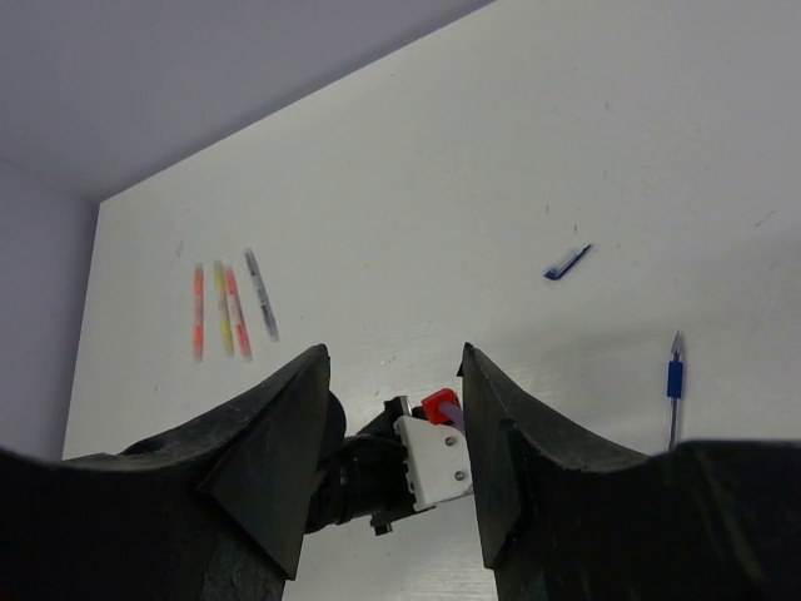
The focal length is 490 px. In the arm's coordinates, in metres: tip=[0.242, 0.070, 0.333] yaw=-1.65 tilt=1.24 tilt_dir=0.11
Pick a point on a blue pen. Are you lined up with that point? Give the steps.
Blue pen: pixel (677, 353)
Going straight down, the gripper lands at: (595, 422)
Gap right in the image: about 0.071 m
Gap up in the image: about 0.053 m
Image right, in the arm's axes = (cos(yaw), sin(yaw)) = (cos(-1.65), sin(-1.65)) = (-0.079, -0.997)
Image up, in the arm's axes = (-sin(yaw), cos(yaw)) = (0.997, -0.079)
Move = gap right * image right + gap up * image up = 0.071 * (-0.079, -0.997) + 0.053 * (0.997, -0.079) = (0.047, -0.075) m
Goal = tip + move = (0.242, 0.070) + (0.047, -0.075) = (0.289, -0.005) m
Distance to move = sqrt(0.047^2 + (-0.075)^2) = 0.089 m
Lined up (within 0.02 m)? 0.089 >= 0.02, so no
